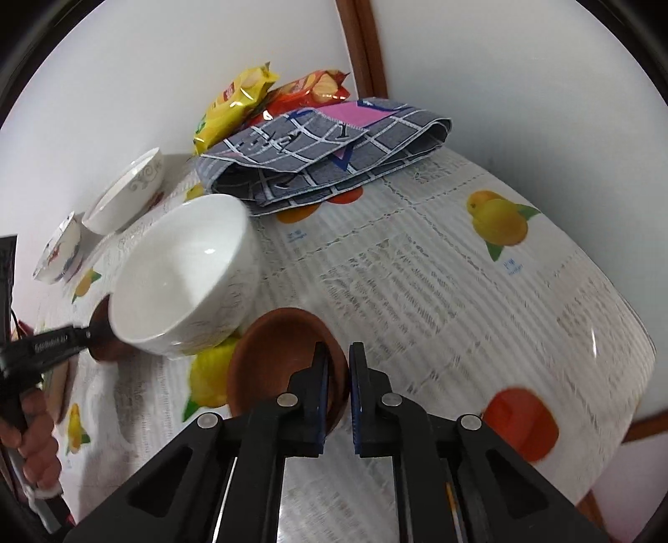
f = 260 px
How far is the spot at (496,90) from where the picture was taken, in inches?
Roughly 9.3 in from the viewpoint.

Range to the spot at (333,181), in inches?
I'd estimate 8.6 in.

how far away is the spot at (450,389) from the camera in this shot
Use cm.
About 12.5 cm.

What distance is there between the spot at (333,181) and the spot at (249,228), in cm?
Estimated: 10.7 cm.

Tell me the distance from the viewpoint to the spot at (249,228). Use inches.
Approximately 5.7 in.

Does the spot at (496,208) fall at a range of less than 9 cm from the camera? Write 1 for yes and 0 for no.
0

